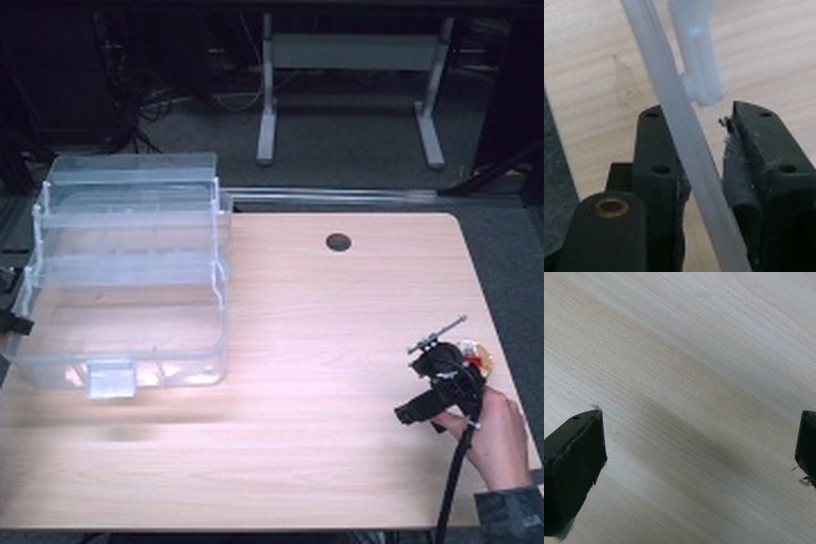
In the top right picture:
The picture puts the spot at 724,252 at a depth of 86mm.
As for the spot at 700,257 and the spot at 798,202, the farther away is the spot at 700,257.
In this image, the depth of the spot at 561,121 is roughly 171mm.
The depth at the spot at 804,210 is 80mm.
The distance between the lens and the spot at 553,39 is 173mm.
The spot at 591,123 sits 171mm from the camera.
